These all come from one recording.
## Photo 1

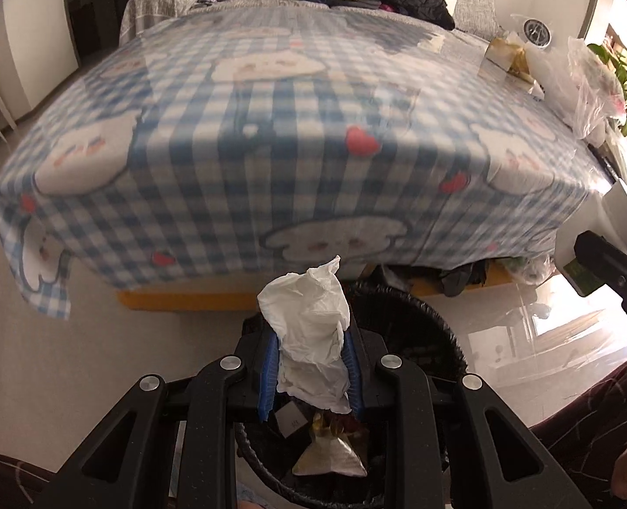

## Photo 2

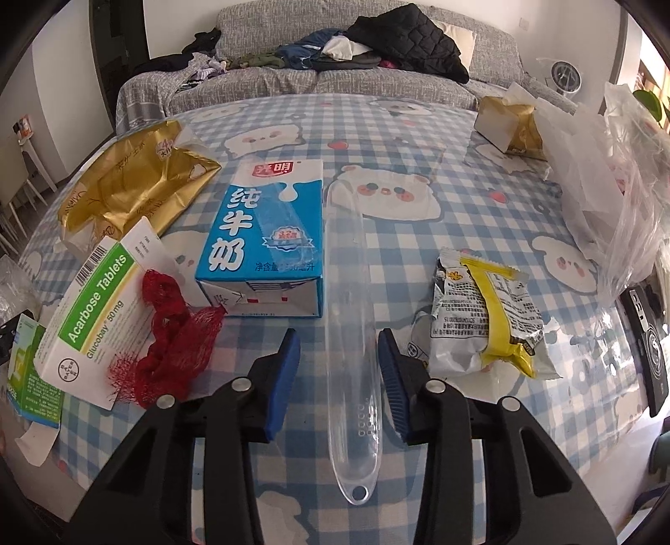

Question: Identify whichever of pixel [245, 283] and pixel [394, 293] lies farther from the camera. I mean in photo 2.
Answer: That would be pixel [394, 293].

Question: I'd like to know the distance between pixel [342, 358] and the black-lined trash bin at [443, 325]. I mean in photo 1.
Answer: I'd say 9.9 in.

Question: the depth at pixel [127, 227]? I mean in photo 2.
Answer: Maybe 6.5 in.

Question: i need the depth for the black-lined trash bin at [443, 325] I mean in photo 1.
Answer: The depth is 11.6 in.

